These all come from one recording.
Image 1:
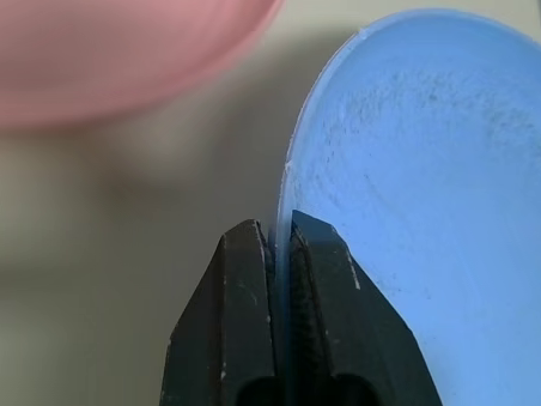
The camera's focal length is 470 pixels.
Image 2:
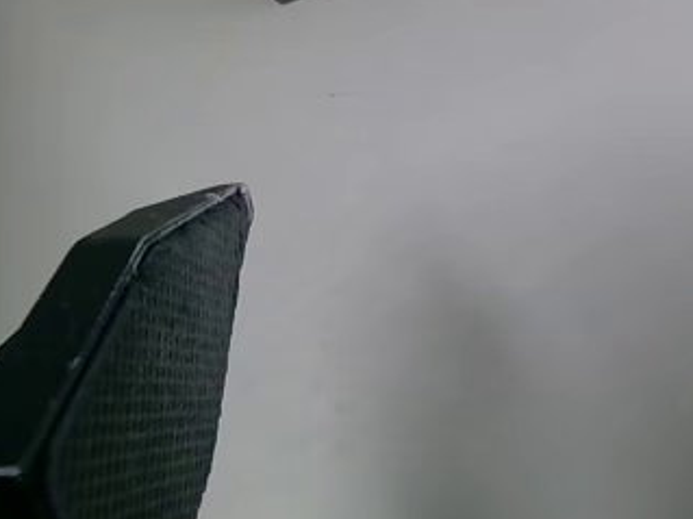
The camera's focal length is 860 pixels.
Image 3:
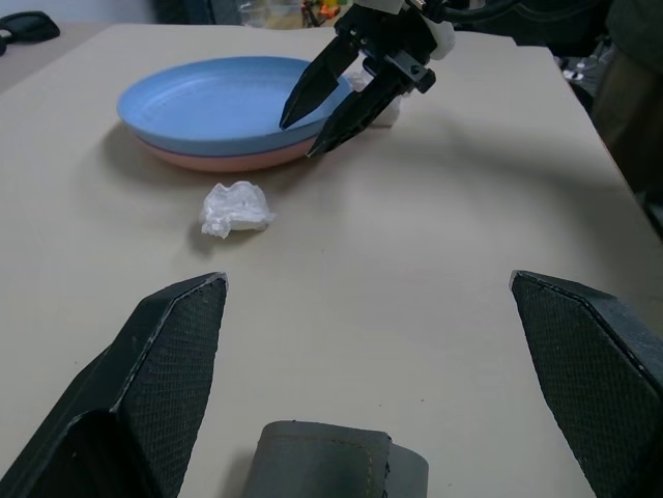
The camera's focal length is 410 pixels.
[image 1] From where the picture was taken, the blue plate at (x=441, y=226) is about 0.151 metres away.
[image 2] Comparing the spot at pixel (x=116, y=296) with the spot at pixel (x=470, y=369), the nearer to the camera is the spot at pixel (x=116, y=296).
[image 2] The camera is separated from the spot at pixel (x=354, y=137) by 0.207 metres.
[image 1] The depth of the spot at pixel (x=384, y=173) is 0.141 metres.
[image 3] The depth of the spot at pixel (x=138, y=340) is 0.066 metres.
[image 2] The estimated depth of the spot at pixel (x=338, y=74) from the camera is 0.220 metres.
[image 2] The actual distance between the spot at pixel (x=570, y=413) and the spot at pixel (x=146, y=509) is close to 0.108 metres.
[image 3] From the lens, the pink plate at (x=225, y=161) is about 0.301 metres away.
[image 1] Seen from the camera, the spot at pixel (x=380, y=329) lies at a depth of 0.068 metres.
